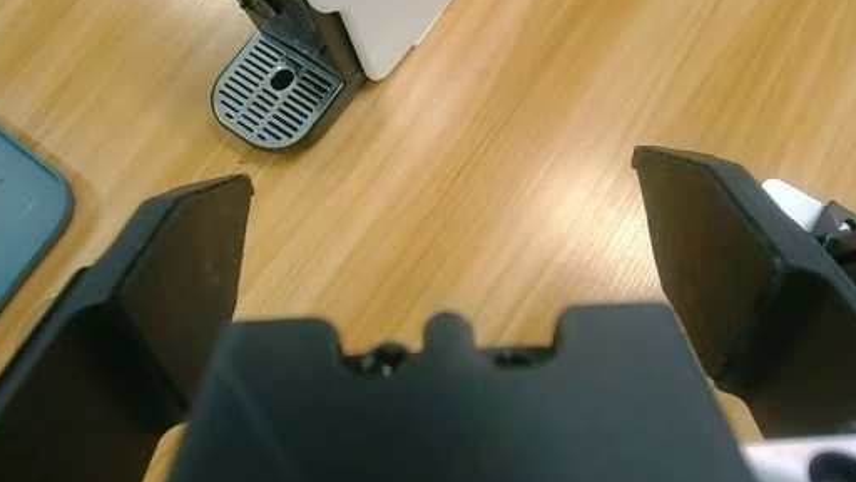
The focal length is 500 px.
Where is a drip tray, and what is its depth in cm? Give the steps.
Location: (275, 94)
Edge pixels: (242, 137), (300, 55)
Apparent size = sqrt((300 - 242)^2 + (137 - 55)^2) = 100 px
Physical size ≈ 7.4 cm
Depth = focal length * physical size / apparent size = 500 * 7.4 / 100 = 37.0 cm
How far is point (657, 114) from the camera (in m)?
0.369
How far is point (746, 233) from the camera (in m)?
0.081
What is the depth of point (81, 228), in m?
0.372
